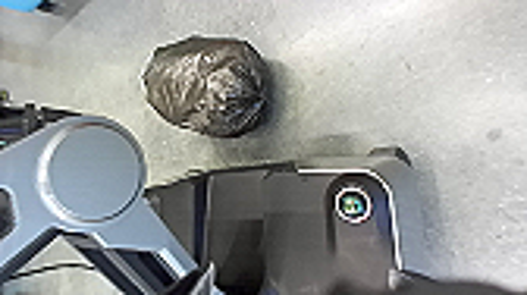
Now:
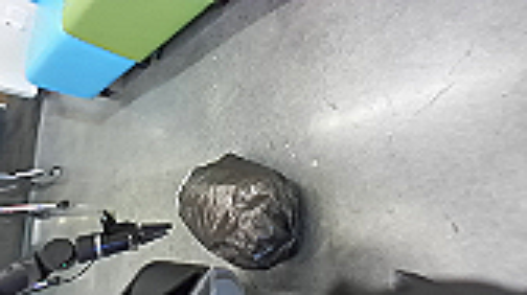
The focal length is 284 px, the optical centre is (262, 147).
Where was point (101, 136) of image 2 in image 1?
[51, 58]
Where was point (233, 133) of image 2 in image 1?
[195, 22]
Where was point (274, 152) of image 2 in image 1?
[239, 32]
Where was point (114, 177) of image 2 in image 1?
[73, 97]
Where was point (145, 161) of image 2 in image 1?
[104, 73]
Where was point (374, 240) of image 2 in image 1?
[337, 94]
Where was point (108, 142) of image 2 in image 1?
[59, 63]
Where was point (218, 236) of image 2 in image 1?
[186, 105]
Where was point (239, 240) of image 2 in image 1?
[209, 102]
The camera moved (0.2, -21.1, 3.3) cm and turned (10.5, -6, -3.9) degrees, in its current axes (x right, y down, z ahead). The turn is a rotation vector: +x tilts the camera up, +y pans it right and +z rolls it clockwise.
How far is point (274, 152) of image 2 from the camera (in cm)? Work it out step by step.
In image 1: (239, 32)
Lens distortion: small
With the camera's turn undone = (239, 32) rotated by (-10.5, 6, 3.9) degrees = (275, 89)
Parallax in y = 89 - 152 = -63 px
Pixels from centre = 89 - 147 = -58 px
Depth = (focal length * move down - pixels from centre * move ahead) / parallax = (284 * (-21.1) - (-58) * 3.3) / (-63) = (-5992.4 - (-191.4)) / (-63) = -5801 / (-63) = 92.1 cm
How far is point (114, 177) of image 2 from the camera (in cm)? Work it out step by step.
In image 1: (73, 97)
Lens distortion: small
With the camera's turn undone = (73, 97) rotated by (-10.5, 6, 3.9) degrees = (118, 140)
Parallax in y = 140 - 177 = -37 px
Pixels from centre = 140 - 147 = -7 px
Depth = (focal length * move down - pixels from centre * move ahead) / parallax = (284 * (-21.1) - (-7) * 3.3) / (-37) = (-5992.4 - (-23.1)) / (-37) = -5969.3 / (-37) = 161.3 cm
